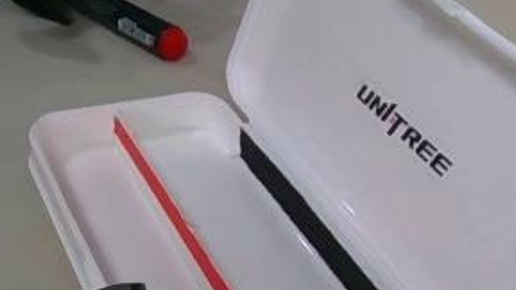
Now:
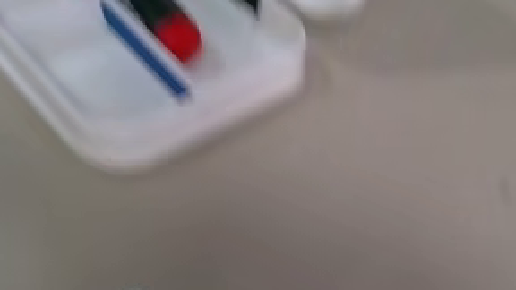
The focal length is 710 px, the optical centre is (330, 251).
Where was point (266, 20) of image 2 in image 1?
out of view
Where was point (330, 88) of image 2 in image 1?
out of view
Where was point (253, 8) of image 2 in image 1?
out of view
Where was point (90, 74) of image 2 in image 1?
out of view
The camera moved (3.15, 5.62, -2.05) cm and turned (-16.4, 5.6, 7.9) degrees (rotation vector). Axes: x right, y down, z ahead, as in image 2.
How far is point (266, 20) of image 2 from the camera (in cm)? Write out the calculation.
In image 1: out of view, so can't triangulate
Estimated depth: about 26.4 cm
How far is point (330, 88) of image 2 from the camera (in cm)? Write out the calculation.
In image 1: out of view, so can't triangulate
Estimated depth: about 25.6 cm
